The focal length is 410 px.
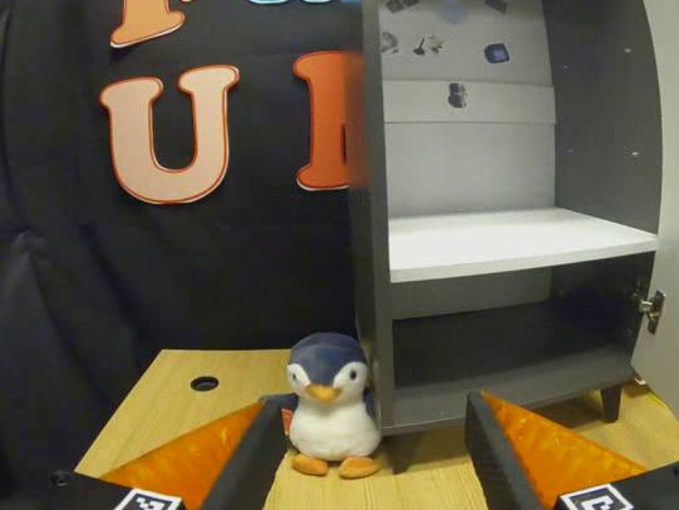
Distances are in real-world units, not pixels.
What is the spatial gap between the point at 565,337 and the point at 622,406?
0.20 metres

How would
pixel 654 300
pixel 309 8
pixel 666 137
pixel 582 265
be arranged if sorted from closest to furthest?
pixel 666 137 < pixel 654 300 < pixel 582 265 < pixel 309 8

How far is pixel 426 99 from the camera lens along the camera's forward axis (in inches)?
23.98

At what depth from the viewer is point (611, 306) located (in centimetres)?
50.5

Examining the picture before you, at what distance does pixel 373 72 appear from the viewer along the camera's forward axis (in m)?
0.31

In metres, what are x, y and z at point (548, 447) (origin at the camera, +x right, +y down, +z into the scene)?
(0.061, 0.069, 0.100)

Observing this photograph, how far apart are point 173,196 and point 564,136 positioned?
77.6 centimetres

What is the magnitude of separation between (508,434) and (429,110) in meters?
0.61

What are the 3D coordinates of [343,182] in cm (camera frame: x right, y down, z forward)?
(0.6, -16.2, 80.2)

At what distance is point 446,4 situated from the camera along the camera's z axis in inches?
22.06

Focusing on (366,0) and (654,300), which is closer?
(366,0)

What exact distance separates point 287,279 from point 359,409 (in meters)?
0.43

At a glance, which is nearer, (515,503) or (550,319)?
(515,503)

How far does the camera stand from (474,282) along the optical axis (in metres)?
0.68

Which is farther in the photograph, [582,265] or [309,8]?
[309,8]

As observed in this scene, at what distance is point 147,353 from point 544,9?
4.152 feet

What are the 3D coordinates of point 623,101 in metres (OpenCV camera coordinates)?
(0.390, -0.235, 0.426)

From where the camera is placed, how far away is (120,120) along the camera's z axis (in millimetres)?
758

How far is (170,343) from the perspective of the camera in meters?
0.93

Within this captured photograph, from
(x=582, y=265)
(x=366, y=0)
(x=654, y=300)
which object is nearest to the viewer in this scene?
(x=366, y=0)

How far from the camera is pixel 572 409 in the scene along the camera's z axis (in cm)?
56.0

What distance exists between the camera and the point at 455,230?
51.7cm

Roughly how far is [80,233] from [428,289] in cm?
80.4
